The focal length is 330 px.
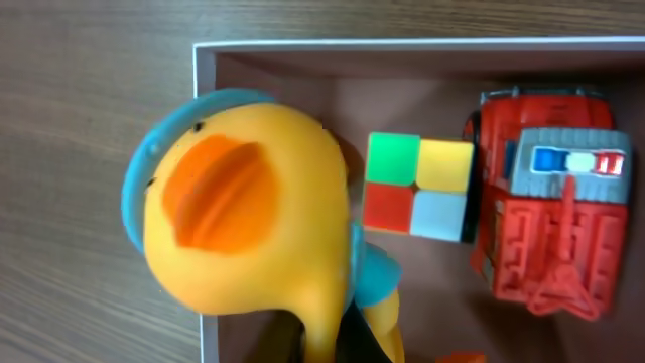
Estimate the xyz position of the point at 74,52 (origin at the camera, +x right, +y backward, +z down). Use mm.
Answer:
(-197, -260, -102)

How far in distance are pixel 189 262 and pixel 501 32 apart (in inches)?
8.02

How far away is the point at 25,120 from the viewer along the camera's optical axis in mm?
283

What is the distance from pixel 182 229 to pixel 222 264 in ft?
0.041

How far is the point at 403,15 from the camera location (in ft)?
0.647

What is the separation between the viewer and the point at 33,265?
0.312 meters

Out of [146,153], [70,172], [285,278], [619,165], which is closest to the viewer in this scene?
[285,278]

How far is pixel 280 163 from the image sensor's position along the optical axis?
0.074m

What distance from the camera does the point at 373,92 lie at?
0.208 m

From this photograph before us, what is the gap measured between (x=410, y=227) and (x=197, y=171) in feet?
0.387

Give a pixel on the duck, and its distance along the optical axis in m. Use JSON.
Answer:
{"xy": [252, 211], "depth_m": 0.072}

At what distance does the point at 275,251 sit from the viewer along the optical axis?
0.069m

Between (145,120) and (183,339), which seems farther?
(183,339)

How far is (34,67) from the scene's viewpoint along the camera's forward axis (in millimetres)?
271

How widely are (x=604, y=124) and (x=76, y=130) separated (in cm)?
35.4

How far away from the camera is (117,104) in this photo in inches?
10.14

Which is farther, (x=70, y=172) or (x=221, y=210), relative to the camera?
(x=70, y=172)

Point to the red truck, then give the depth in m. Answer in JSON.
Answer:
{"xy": [550, 232], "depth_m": 0.137}

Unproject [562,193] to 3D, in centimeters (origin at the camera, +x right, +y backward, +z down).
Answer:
(10.1, -13.5, 0.5)
